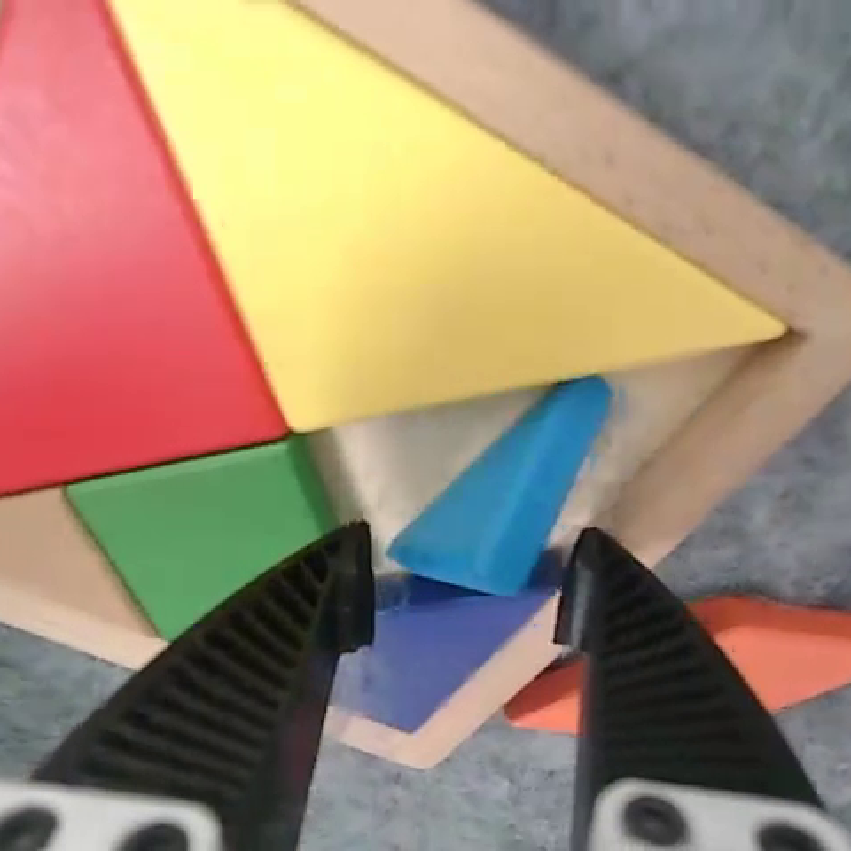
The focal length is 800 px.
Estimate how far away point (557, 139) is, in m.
0.09
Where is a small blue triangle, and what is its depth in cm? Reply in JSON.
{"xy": [481, 532], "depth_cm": 10.9}
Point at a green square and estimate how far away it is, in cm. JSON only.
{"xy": [190, 530], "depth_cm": 12.2}
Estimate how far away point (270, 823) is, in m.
0.08
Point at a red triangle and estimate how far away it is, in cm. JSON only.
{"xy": [78, 346], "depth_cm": 10.8}
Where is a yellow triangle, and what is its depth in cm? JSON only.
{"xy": [410, 265], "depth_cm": 10.1}
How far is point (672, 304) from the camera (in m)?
0.10
